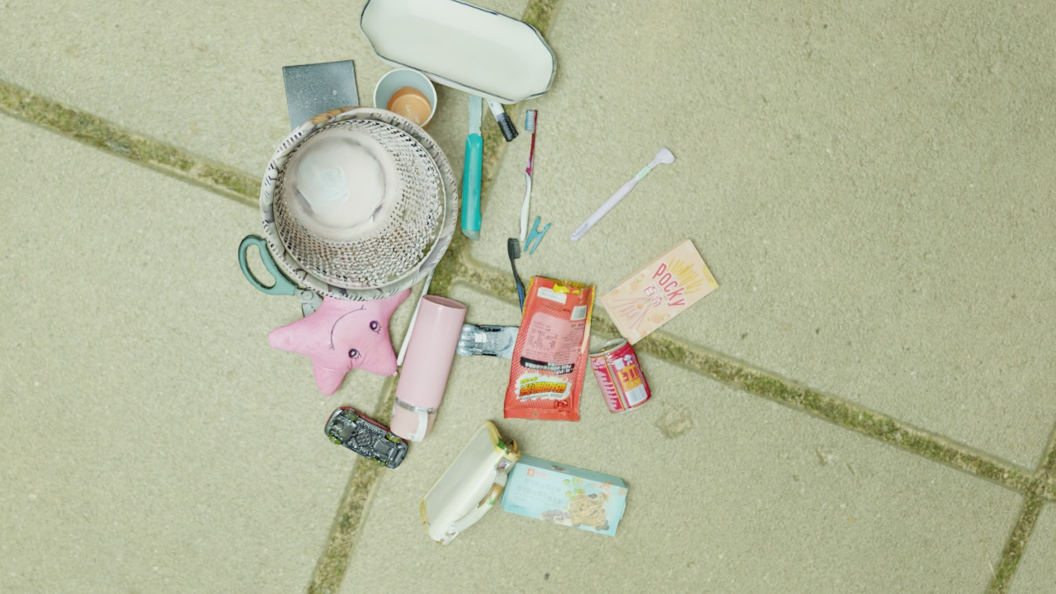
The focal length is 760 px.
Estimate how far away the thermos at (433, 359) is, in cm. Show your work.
Opposite edges: (444, 297), (405, 439)
Actual span across the line of sight ≈ 20.4 cm
Apparent span = √((444 − 405)² + (439 − 297)²) = 147 px
Depth = focal length × actual span / apparent span = 760 × 20.4 / 147 = 105.5 cm
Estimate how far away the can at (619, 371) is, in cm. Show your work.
Opposite edges: (606, 342), (633, 409)
Actual span across the line of sight ≈ 10.4 cm
Apparent span = √((633 − 606)² + (409 − 342)²) = 72 px
Depth = focal length × actual span / apparent span = 760 × 10.4 / 72 = 109.8 cm
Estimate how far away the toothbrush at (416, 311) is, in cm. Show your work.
Opposite edges: (431, 269), (397, 366)
Actual span across the line of sight ≈ 14.5 cm
Apparent span = √((431 − 397)² + (366 − 269)²) = 103 px
Depth = focal length × actual span / apparent span = 760 × 14.5 / 103 = 107.0 cm
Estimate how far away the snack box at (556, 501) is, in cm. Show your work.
Opposite edges: (506, 482), (624, 510)
Actual span across the line of sight ≈ 17.6 cm
Apparent span = √((624 − 506)² + (510 − 482)²) = 121 px
Depth = focal length × actual span / apparent span = 760 × 17.6 / 121 = 110.5 cm
